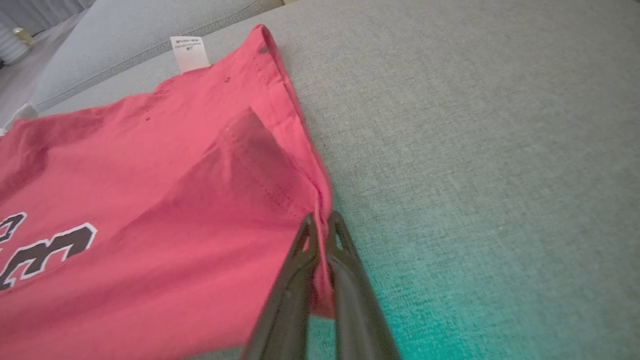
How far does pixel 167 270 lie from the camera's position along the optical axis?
0.389 ft

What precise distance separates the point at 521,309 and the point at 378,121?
115 mm

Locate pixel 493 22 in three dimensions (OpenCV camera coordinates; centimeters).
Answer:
(13.0, -13.4, 17.8)

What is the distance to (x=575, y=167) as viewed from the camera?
0.375ft

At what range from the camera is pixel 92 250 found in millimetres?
132

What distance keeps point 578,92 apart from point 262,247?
7.63 inches

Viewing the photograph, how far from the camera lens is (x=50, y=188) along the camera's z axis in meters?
0.183

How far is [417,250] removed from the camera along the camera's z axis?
11.2cm

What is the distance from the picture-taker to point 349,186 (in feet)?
0.432

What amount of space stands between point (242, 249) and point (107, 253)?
0.078 m

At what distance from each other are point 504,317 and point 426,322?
0.031 meters

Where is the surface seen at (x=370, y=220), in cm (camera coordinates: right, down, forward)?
(2.5, 1.0, 12.1)

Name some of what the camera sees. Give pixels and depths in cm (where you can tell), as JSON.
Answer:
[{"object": "white label", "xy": [189, 52], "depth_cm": 21.3}, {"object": "red hem", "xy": [324, 204], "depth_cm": 11.1}, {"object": "jersey", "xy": [150, 200]}]

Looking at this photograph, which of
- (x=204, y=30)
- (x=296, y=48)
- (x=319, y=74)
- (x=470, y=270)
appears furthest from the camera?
(x=204, y=30)

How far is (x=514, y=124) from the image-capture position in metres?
0.131

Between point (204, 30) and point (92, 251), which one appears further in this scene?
point (204, 30)

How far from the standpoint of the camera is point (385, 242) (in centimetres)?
11.6

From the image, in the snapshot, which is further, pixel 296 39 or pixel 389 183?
pixel 296 39
